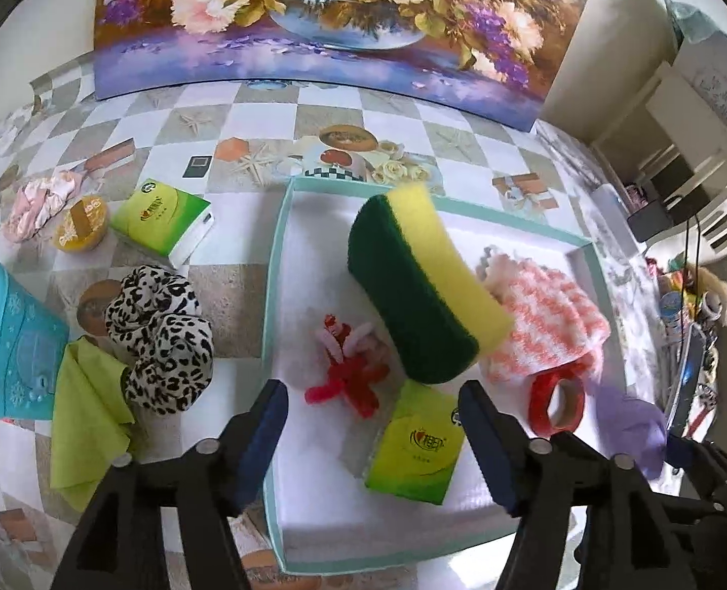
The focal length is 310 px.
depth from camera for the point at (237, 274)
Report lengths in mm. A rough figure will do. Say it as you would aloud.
One hundred ninety millimetres

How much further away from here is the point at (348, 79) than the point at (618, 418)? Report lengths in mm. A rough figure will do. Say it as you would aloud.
Ninety-six millimetres

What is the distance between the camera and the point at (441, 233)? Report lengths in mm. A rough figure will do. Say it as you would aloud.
One hundred forty-six millimetres

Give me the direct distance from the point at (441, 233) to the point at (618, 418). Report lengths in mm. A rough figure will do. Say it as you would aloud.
Two hundred fifty millimetres

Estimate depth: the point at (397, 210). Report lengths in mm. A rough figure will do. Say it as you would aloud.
One hundred forty-one millimetres

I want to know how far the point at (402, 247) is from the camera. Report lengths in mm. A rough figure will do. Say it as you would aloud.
One hundred forty millimetres

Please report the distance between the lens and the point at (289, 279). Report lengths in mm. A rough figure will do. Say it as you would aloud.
One hundred ninety-four millimetres

